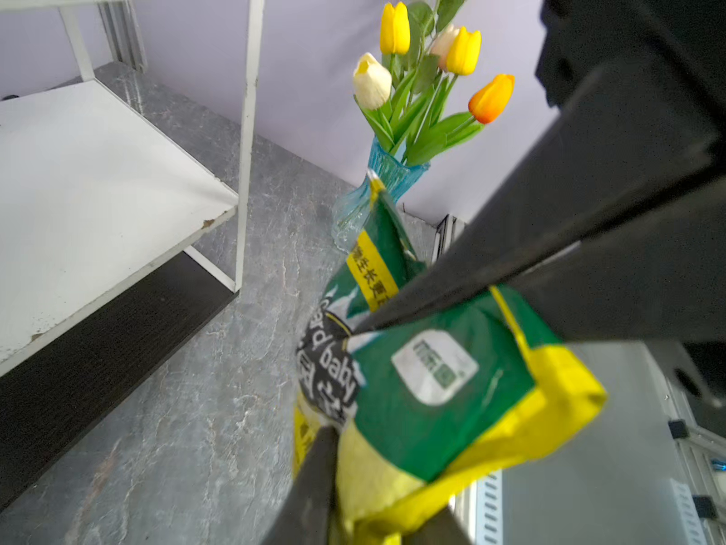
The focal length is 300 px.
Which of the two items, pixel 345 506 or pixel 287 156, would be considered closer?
pixel 345 506

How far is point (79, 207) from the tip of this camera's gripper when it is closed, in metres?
0.276

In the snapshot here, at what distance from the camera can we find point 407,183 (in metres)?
0.419

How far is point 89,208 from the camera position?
236 mm

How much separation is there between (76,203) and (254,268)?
23.6 cm

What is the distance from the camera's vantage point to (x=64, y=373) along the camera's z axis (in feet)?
1.021

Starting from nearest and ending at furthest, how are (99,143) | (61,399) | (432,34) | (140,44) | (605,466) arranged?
(99,143) → (61,399) → (432,34) → (605,466) → (140,44)

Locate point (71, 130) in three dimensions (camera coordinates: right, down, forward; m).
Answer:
(-0.257, -0.117, 0.263)

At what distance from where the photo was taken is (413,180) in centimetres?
41.9

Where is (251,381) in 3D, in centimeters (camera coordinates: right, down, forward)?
(-13.8, 12.6, 37.9)

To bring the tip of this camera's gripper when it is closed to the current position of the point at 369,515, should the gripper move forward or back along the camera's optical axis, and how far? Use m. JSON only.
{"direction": "back", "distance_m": 0.036}

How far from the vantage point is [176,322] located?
375 mm

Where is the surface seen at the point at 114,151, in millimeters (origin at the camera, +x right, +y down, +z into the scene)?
(-223, -101, 268)

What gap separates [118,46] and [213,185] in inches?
20.46

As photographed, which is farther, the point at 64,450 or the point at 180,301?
the point at 180,301

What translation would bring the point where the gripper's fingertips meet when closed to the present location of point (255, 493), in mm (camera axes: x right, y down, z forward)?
(-113, 170, 230)

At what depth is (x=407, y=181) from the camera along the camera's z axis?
1.364 ft

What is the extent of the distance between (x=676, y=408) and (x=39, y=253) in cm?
97.2

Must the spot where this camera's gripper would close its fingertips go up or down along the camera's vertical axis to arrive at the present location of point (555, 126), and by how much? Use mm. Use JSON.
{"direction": "up", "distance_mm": 75}

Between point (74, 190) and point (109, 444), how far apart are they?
231mm

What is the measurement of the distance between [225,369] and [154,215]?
19.7cm

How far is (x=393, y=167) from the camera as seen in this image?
40.0 cm

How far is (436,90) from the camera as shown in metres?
0.385

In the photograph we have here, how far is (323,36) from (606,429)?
30.45 inches

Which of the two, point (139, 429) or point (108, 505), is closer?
point (108, 505)

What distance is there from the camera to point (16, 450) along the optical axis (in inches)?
10.73

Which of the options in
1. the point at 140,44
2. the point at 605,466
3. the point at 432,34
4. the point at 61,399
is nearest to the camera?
the point at 61,399
